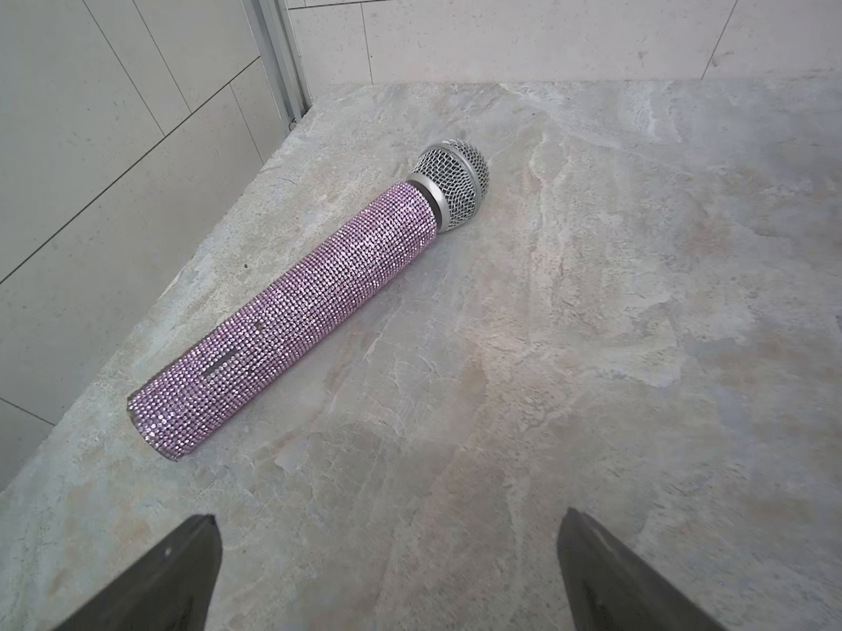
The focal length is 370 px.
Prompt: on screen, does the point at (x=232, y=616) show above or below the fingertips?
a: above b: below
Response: b

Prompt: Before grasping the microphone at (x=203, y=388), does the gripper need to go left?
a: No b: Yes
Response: b

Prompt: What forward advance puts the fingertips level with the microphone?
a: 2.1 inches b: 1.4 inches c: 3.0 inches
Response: c

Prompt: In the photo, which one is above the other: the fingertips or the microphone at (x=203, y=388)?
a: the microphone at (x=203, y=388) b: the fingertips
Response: a

